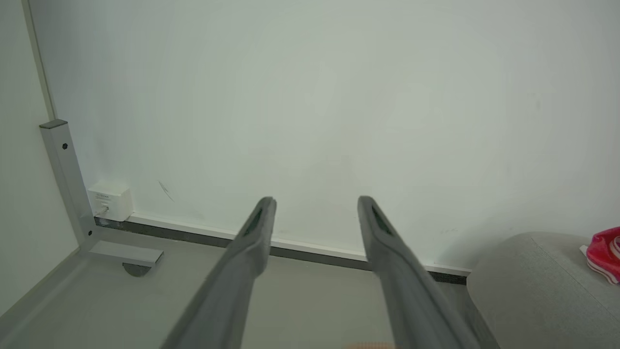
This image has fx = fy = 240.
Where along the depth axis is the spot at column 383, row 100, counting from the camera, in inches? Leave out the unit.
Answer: 21.2
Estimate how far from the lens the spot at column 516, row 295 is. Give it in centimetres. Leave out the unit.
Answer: 51.2
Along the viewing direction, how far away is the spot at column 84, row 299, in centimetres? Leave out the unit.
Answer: 52.7
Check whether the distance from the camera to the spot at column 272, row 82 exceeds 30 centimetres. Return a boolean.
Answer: true
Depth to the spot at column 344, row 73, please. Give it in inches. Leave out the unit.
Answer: 20.2
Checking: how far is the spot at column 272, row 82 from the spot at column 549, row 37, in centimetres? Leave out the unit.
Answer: 60.5
